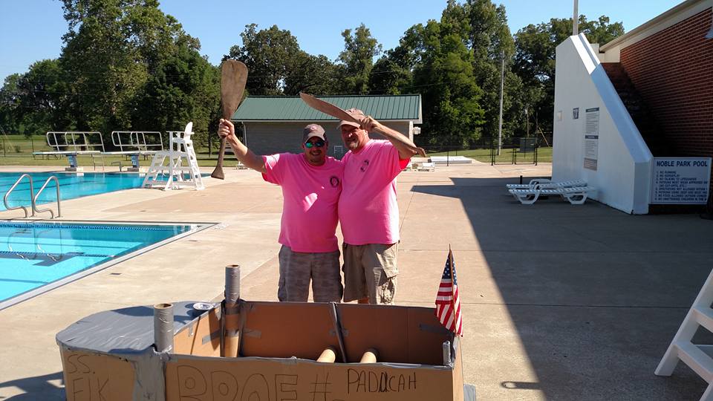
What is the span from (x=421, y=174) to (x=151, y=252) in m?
16.1

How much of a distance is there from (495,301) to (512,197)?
361 inches

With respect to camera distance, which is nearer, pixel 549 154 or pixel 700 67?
pixel 700 67

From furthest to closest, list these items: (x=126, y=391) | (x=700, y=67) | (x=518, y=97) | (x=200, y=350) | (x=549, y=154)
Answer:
(x=518, y=97), (x=549, y=154), (x=700, y=67), (x=200, y=350), (x=126, y=391)

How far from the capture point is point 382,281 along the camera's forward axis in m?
3.64

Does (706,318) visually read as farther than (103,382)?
Yes

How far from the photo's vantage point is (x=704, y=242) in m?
8.20

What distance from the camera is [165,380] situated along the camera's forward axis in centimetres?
233

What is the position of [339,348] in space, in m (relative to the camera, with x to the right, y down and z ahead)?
(-0.09, 0.80, 3.00)

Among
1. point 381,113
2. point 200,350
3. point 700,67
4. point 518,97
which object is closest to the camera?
point 200,350

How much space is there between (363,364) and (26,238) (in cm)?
1037

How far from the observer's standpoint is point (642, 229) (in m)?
9.45

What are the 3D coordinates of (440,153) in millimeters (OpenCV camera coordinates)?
(6862, -3839, 45375)

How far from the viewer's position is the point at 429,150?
43094 millimetres

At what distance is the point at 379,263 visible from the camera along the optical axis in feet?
11.8

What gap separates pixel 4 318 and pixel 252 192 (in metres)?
11.4

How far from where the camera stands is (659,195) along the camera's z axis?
1112 cm

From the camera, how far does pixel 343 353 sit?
9.77 ft

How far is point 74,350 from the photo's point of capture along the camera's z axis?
244 cm

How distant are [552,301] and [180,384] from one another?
420 cm

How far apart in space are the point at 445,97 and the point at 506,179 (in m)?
32.1

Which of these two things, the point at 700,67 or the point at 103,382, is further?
the point at 700,67

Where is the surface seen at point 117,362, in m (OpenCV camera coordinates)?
(-1.01, 0.69, 2.37)
